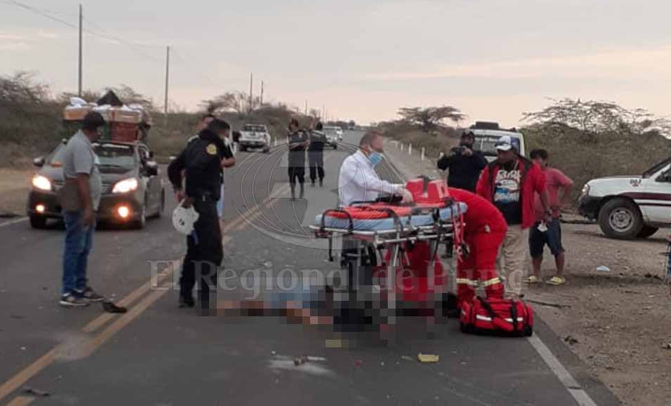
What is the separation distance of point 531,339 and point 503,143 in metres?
2.50

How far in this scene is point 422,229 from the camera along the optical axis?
900 centimetres

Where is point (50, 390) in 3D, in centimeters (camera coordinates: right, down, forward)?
(-213, 140, 653)

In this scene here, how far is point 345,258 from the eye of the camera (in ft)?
30.8

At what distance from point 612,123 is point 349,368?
32590 mm

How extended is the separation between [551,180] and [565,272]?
201 cm

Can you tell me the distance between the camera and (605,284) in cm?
1303

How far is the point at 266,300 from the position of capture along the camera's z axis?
1047 centimetres

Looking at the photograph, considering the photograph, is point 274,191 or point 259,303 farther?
point 274,191

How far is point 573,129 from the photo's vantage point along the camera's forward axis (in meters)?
37.5

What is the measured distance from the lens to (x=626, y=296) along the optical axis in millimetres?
12204

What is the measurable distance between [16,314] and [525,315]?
17.4 feet

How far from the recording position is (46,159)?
55.8 ft

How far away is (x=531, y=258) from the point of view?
13.3 m

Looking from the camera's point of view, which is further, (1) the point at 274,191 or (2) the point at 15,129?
(2) the point at 15,129

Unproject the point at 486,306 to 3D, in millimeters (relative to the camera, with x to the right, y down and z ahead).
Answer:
(1563, 1069, 9061)

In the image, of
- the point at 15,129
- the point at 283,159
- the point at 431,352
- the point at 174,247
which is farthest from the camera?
the point at 15,129

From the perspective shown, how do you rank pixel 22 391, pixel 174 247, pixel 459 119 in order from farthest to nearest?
pixel 459 119 > pixel 174 247 > pixel 22 391

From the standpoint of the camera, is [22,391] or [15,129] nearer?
[22,391]

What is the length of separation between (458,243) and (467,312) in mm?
729

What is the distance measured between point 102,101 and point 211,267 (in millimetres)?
25571

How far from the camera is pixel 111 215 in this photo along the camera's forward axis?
53.7 feet

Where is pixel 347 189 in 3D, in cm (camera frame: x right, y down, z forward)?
(13, -15, 955)
